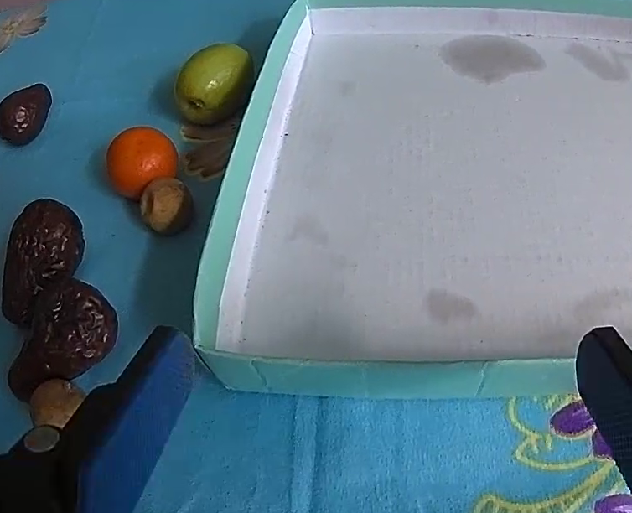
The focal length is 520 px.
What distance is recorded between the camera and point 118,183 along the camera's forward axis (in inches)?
9.00

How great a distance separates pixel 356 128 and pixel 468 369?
0.142 m

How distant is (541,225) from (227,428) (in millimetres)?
144

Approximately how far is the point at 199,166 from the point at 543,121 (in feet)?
0.568

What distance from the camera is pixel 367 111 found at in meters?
0.249

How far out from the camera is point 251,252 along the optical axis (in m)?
0.206

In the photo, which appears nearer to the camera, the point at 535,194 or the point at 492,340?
the point at 492,340

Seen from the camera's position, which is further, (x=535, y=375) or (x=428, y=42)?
(x=428, y=42)

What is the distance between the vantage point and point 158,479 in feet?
0.526

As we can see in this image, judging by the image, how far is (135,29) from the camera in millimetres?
340

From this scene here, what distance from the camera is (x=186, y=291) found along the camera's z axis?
0.205 m

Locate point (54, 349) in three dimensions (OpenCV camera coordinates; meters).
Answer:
(-0.098, 0.037, 0.172)

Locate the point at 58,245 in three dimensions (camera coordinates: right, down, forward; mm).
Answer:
(-110, -2, 199)

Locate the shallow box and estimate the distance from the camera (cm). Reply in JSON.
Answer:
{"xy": [351, 375], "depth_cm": 14.9}

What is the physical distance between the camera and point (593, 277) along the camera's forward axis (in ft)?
0.581

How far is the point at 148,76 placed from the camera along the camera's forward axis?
30.3 centimetres

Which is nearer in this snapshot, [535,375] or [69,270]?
[535,375]

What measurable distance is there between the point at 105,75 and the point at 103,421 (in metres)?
0.293
